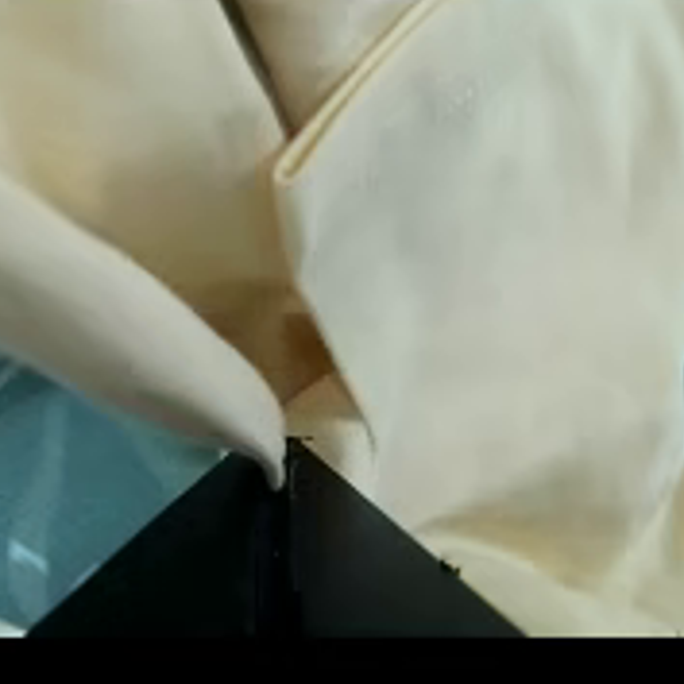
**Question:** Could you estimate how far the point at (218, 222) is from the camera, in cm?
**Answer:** 12.5 centimetres

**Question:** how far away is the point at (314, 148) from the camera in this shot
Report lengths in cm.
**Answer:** 12.9 centimetres

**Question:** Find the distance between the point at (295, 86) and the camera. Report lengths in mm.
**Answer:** 126 millimetres

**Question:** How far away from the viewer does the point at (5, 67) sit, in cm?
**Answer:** 10.1 centimetres

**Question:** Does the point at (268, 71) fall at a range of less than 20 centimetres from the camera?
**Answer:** yep

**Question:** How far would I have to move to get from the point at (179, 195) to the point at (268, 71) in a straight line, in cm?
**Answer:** 2.1 centimetres

